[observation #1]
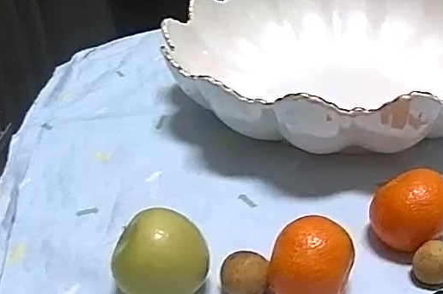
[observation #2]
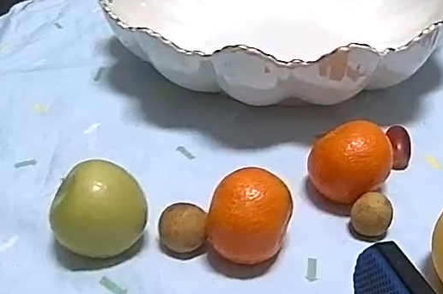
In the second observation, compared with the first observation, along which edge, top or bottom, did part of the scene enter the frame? Bottom
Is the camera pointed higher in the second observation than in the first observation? No
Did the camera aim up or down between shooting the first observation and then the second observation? Down
